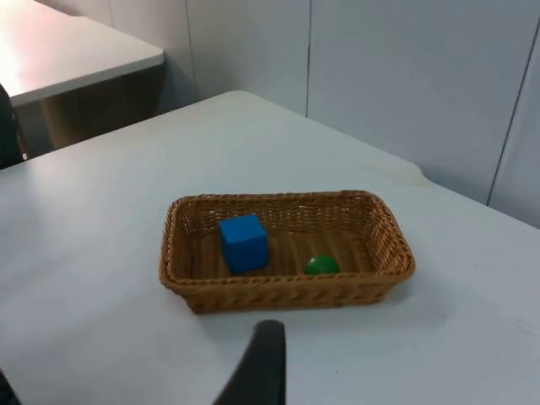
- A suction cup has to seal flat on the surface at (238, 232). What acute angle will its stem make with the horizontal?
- Approx. 89 deg
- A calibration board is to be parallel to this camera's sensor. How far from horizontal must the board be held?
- Approx. 55 deg
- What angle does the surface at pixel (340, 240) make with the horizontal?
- Approx. 1 deg
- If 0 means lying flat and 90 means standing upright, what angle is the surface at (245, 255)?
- Approx. 89 deg
